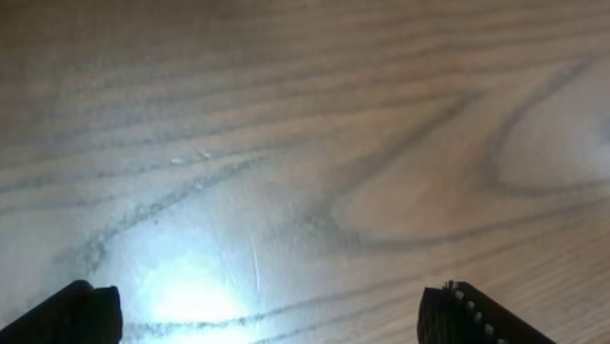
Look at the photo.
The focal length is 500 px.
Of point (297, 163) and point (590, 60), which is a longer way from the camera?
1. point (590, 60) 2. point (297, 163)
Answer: 1
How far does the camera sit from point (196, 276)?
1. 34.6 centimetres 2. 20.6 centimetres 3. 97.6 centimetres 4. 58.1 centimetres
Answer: 2
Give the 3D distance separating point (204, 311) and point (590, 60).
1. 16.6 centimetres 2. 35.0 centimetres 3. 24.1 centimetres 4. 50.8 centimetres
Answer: 3
